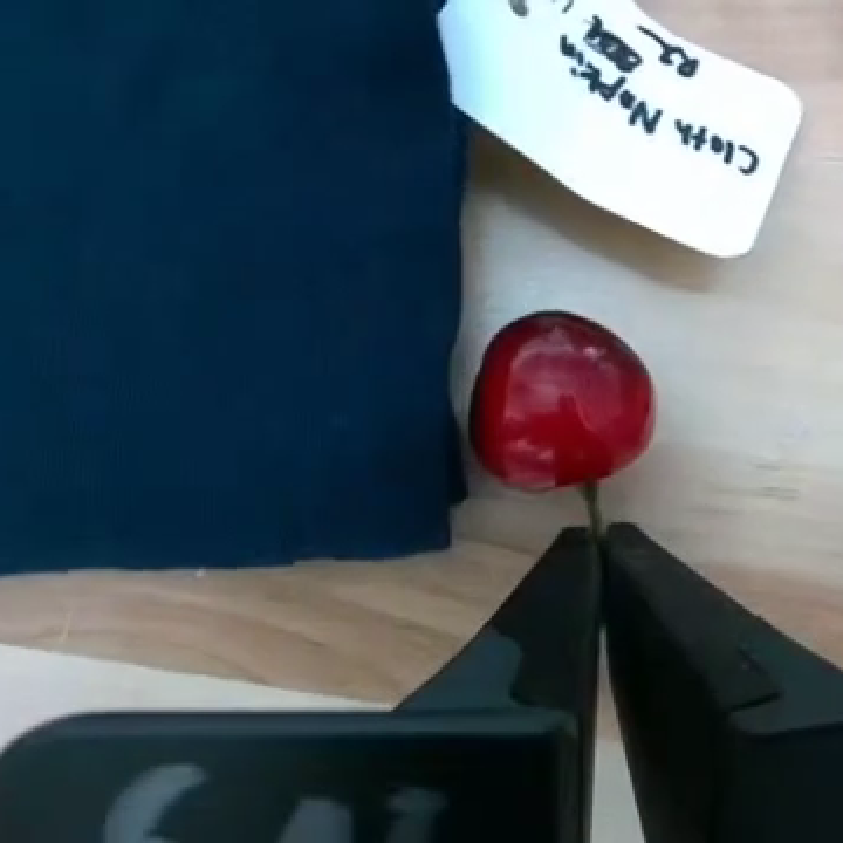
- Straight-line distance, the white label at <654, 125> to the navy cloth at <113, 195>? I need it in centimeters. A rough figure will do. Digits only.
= 7
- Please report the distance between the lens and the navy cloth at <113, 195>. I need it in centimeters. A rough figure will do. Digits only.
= 10
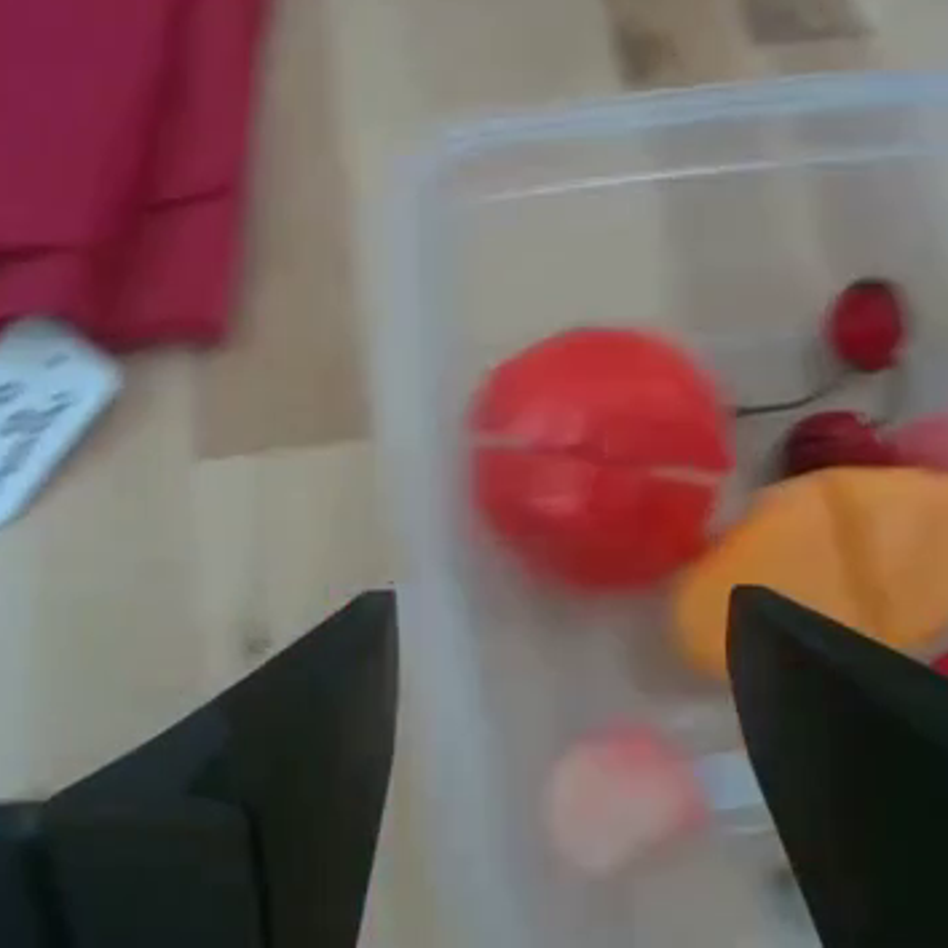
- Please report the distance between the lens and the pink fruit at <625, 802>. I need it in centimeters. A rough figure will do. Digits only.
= 20
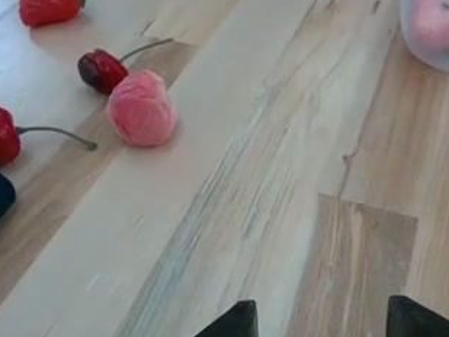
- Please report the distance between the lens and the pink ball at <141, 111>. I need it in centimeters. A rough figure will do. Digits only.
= 20
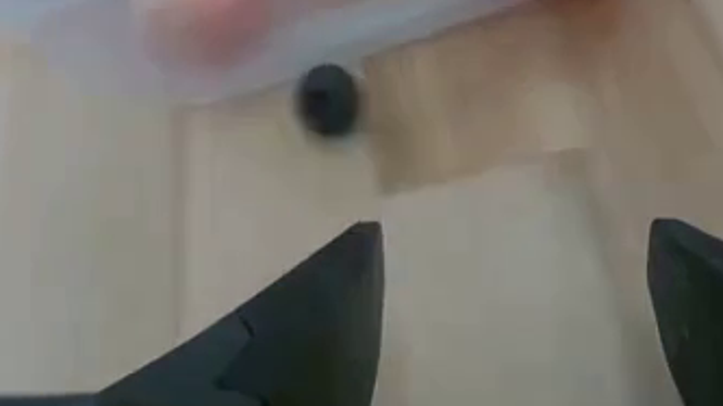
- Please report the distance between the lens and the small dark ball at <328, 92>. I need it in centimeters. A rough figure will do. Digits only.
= 16
